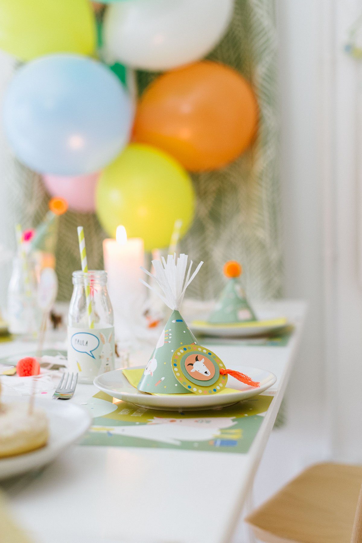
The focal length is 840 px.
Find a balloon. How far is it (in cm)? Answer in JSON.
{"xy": [67, 115], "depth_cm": 181.6}
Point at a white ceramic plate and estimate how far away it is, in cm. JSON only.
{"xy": [183, 400], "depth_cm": 94.5}
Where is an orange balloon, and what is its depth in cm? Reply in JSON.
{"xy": [198, 115], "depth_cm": 200.9}
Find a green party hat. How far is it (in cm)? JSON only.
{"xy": [178, 340], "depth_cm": 101.7}
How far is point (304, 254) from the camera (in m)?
2.366
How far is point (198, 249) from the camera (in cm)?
237.2
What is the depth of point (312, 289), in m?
2.370
